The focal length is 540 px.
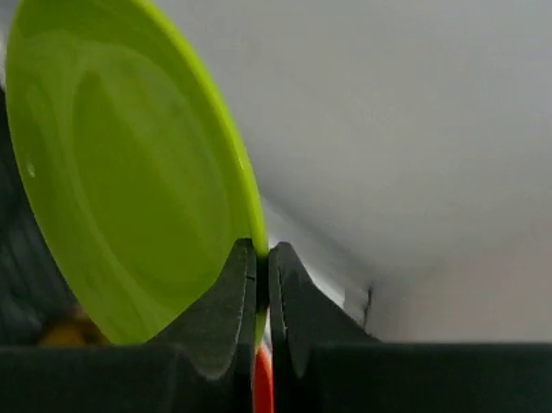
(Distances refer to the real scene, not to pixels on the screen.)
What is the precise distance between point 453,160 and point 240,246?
0.50 metres

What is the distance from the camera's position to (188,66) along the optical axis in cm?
13.6

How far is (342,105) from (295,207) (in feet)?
0.58

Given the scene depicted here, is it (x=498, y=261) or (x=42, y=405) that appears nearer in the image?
(x=42, y=405)

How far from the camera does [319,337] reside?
0.08 metres

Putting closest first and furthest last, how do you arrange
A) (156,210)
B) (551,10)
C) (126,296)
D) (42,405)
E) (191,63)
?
(42,405), (191,63), (156,210), (126,296), (551,10)

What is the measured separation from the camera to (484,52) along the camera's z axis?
48.9 centimetres

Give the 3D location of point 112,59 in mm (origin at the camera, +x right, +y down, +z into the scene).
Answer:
(-53, -48, 172)

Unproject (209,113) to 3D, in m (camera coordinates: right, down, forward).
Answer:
(-0.017, -0.024, 0.139)

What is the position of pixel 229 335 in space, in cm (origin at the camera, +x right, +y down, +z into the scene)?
(-0.7, 2.0, 8.4)

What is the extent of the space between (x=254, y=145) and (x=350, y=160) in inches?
4.66

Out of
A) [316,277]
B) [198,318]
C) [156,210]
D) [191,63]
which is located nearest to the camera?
[198,318]

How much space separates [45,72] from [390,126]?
0.44 meters

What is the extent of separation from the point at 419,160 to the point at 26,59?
0.48 meters

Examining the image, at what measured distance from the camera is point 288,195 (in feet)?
2.28

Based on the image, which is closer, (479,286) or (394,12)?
(394,12)

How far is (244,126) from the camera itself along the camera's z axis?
634 mm

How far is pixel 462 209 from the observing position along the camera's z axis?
62.9 cm

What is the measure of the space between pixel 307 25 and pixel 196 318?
1.554 feet

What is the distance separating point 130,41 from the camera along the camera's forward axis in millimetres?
162

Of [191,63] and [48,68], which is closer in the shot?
[191,63]

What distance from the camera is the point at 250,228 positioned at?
0.14 meters

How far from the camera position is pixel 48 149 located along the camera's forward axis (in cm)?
21.5
